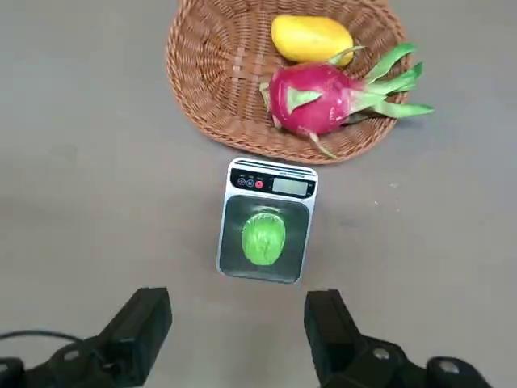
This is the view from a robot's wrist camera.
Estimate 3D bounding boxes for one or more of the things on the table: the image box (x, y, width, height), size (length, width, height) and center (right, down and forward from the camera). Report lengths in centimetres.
- digital kitchen scale: [217, 158, 101, 125], [19.9, 14.6, 10.3], [1.2, 5.3, 49.0] cm

